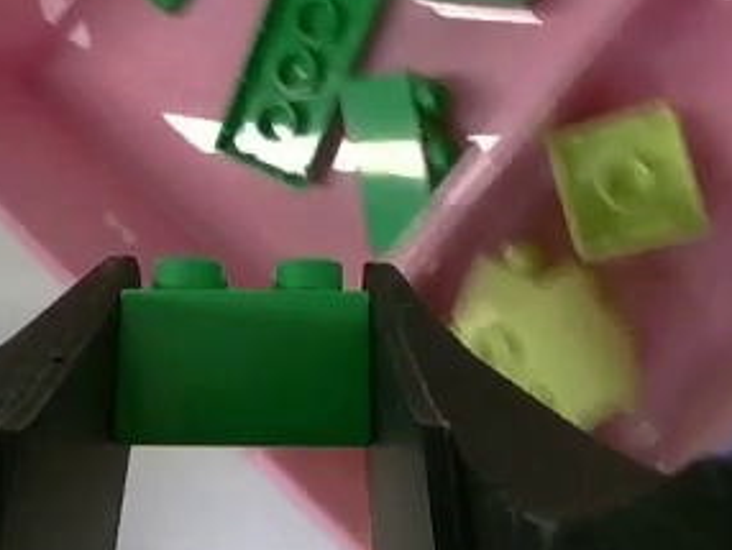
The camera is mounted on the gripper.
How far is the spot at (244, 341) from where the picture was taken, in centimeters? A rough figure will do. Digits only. 13
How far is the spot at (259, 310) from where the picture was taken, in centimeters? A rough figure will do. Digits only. 13
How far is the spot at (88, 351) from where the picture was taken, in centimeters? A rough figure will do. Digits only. 11
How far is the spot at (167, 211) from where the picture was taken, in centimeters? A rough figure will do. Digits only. 32
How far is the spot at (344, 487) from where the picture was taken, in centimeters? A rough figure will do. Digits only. 25
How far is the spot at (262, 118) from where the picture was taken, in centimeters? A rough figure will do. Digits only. 29
